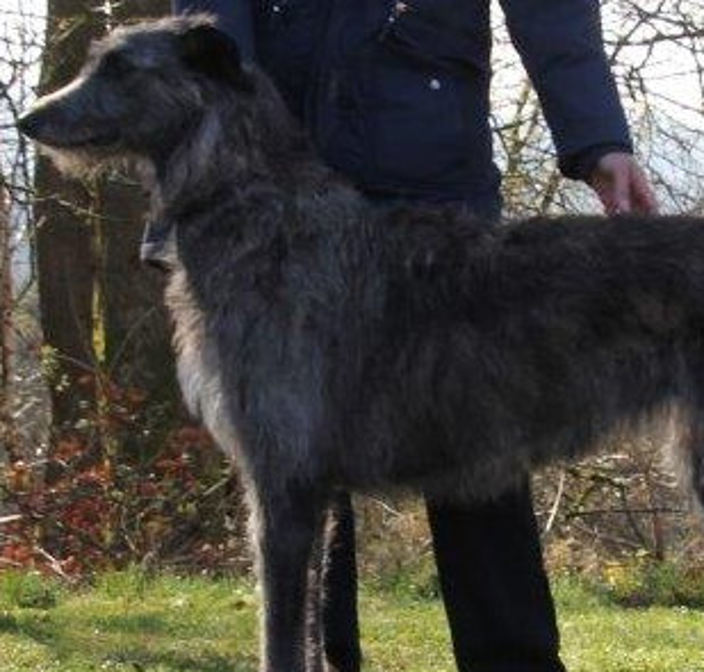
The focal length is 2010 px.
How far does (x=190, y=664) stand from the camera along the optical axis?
5.75 meters

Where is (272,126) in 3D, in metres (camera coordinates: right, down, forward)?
(-0.18, -0.47, 4.47)

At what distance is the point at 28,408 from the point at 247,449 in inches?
494

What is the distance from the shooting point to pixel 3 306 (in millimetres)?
9622

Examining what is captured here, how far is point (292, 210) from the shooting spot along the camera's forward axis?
442 centimetres

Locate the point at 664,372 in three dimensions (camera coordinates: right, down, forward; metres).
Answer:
(0.65, 0.08, 4.19)

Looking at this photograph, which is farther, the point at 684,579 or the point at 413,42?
the point at 684,579

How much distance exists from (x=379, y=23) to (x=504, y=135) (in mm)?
5802

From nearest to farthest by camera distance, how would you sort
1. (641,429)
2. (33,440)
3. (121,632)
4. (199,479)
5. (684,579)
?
(641,429)
(121,632)
(684,579)
(199,479)
(33,440)

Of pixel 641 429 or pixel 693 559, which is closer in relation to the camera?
pixel 641 429

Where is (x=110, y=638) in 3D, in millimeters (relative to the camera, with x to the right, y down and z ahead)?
(-719, 901, 6138)

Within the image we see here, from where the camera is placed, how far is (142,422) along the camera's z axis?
418 inches

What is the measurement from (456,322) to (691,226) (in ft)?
1.78

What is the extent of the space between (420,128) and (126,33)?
70cm

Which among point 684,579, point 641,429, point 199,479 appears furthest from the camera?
point 199,479

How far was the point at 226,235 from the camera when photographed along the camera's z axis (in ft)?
14.6

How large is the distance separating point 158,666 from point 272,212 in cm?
180

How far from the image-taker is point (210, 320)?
448cm

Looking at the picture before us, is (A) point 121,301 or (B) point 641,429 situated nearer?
(B) point 641,429

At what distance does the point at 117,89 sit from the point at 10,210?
899cm

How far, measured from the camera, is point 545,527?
10.3 m

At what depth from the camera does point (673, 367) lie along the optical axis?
13.7ft

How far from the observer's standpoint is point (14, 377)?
15.8 m
